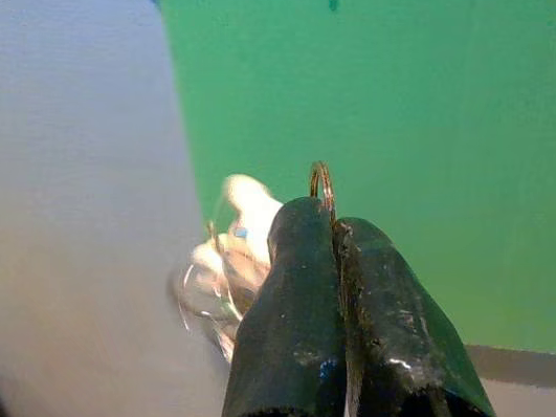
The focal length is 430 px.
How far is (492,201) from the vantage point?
22.9 cm

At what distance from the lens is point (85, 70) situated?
0.858ft

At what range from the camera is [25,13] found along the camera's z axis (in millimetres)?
253

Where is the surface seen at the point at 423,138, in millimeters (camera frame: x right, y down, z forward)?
(78, -37, 223)

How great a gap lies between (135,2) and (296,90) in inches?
3.91

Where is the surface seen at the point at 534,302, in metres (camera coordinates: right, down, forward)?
(0.156, 0.057, 0.252)

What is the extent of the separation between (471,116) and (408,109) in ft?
0.103

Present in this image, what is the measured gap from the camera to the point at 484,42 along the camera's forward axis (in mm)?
194

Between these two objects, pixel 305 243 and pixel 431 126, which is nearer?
pixel 305 243

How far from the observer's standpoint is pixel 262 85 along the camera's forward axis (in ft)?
0.758

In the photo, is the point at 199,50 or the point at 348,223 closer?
the point at 348,223

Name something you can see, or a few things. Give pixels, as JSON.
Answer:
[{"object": "thin metal ring", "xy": [325, 180]}, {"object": "keys", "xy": [234, 263]}]

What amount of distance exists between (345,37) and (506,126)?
0.093 m

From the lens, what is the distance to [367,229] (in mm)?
81

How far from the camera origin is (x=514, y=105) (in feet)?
0.666

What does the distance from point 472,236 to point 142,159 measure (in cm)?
21.2

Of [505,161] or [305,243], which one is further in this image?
[505,161]

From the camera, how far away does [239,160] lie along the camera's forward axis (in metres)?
0.256
